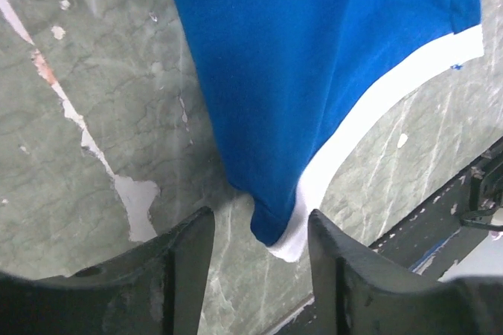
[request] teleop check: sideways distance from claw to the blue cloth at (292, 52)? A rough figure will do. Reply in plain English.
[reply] My estimate is 14 mm to the right.
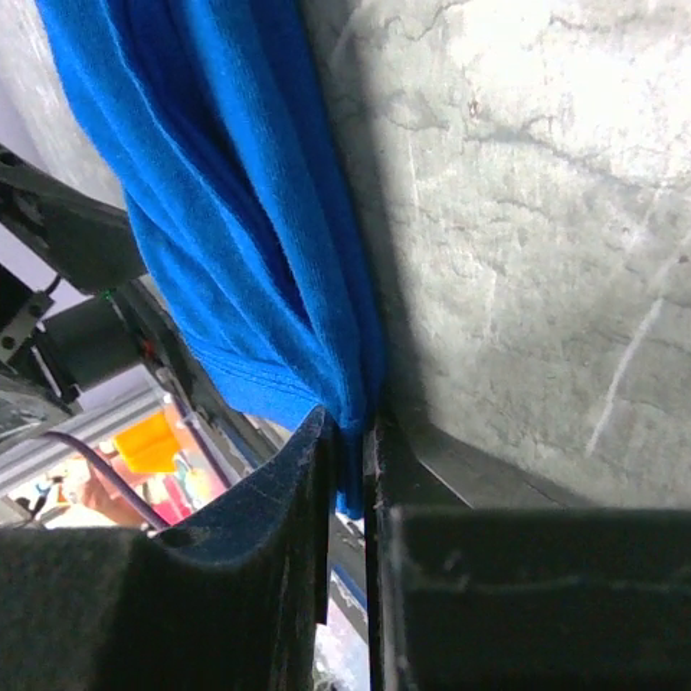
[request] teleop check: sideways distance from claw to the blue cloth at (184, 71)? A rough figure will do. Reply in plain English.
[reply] My estimate is 30 mm to the left.
